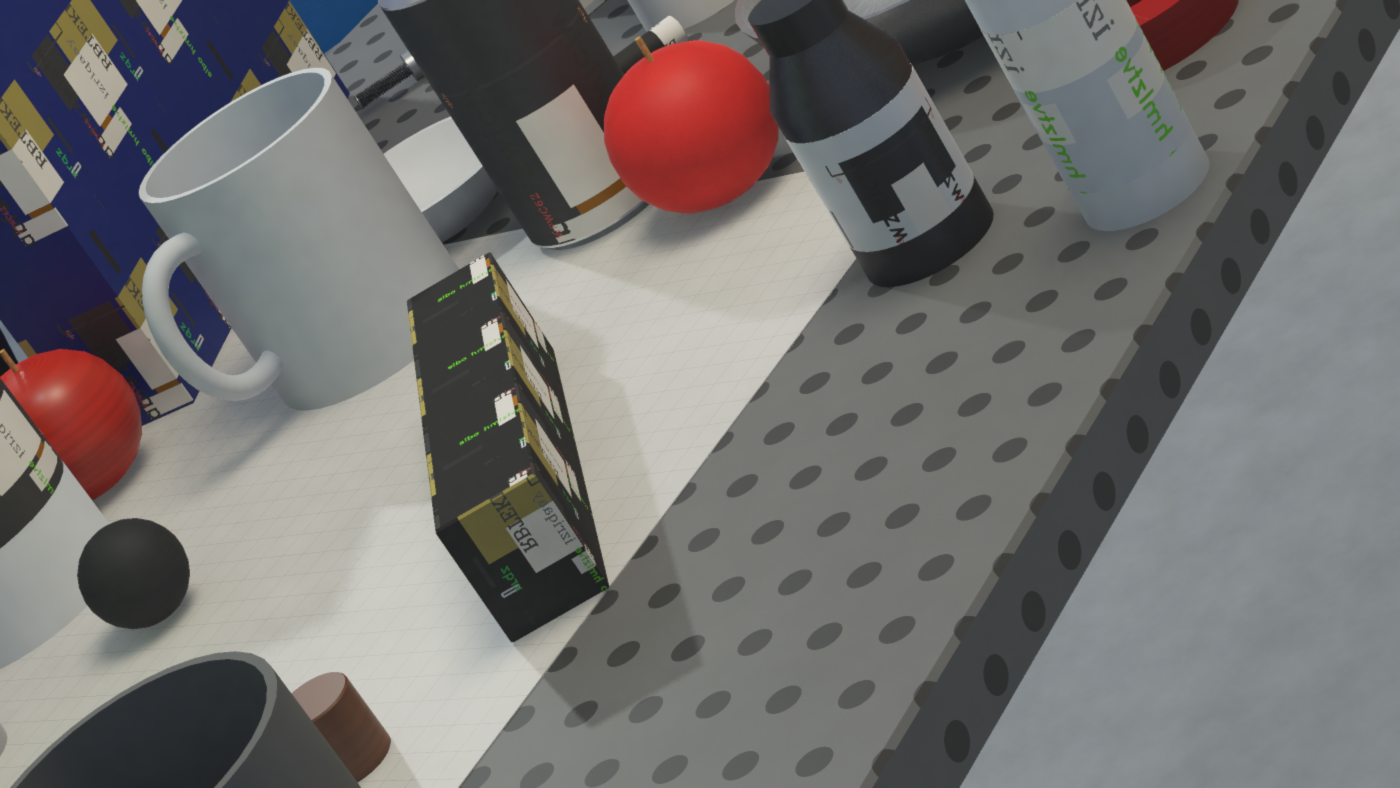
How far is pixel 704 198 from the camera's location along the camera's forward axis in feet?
3.70

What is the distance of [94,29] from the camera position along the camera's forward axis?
1.31 meters

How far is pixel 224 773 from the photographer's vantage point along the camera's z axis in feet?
2.71

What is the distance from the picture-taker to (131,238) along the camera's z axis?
1275mm

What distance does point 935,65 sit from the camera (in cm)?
115.7

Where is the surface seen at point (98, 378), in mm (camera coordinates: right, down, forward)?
(-240, -6, 1217)

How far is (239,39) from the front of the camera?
143.1 cm

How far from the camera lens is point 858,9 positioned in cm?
122.0

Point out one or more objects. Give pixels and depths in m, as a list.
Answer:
- bottle [869, 140]: 0.987 m
- ball [133, 573]: 1.078 m

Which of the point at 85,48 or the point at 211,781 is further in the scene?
the point at 85,48

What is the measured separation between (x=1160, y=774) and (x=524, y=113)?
819 mm

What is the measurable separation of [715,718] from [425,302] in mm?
290

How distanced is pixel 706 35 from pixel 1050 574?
1.689ft

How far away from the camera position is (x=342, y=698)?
920 mm

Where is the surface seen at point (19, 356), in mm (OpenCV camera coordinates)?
(-812, -45, 3647)

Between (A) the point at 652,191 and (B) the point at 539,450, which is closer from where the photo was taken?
(B) the point at 539,450

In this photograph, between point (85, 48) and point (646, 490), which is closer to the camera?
point (646, 490)

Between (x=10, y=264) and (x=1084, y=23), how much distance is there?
511 millimetres
